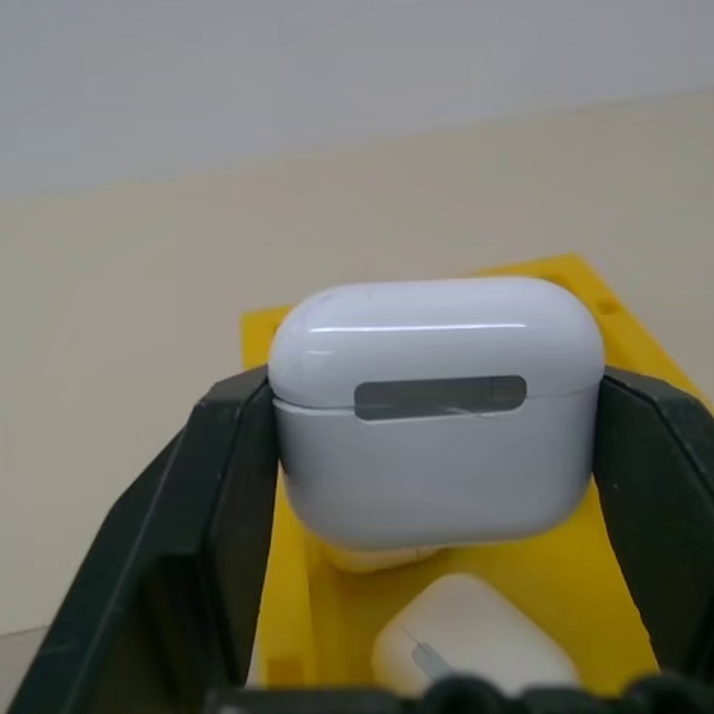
A grasp on the glossy white case at (x=434, y=404) requires a jaw opening of about 47 mm.
